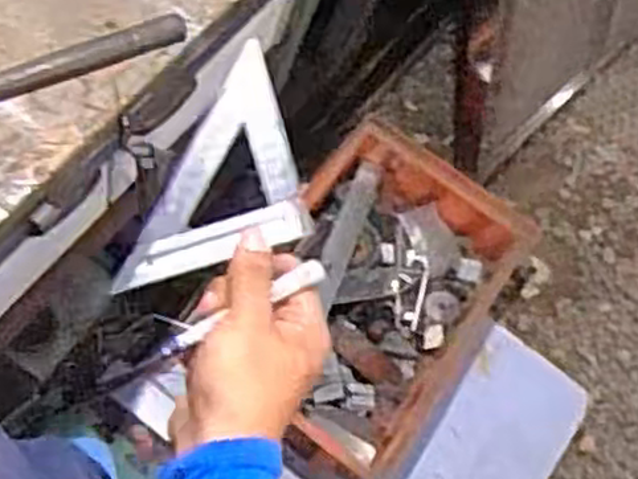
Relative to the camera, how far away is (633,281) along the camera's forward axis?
1927 millimetres

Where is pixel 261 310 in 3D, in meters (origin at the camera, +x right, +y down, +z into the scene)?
(-0.033, 0.040, 0.535)

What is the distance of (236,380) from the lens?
1.707 feet

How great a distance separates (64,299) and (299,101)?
69.2cm

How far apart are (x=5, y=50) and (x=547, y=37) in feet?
4.96

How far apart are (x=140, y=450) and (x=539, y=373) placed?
74.4cm

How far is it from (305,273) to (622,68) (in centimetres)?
168.3

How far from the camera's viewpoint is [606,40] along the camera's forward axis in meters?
2.10

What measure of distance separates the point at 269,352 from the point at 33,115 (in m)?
0.46

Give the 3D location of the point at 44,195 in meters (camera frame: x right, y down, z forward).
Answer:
(-0.255, -0.041, 0.866)

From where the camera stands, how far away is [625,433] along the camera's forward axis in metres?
1.80

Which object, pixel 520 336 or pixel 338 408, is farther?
pixel 520 336

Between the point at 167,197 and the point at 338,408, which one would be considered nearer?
the point at 167,197

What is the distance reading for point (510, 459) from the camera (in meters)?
1.70

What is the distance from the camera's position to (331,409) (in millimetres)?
1599

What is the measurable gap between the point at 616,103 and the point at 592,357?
1.844 ft

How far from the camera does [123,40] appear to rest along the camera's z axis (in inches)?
35.57

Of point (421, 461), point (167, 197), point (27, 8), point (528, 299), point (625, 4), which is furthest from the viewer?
point (625, 4)

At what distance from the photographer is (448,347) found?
170.4 centimetres

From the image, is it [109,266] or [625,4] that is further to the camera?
[625,4]

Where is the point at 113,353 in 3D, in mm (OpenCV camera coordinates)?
(-346, 192, 1581)

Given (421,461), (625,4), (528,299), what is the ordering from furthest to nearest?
(625,4) > (528,299) > (421,461)

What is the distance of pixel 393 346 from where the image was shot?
5.613ft
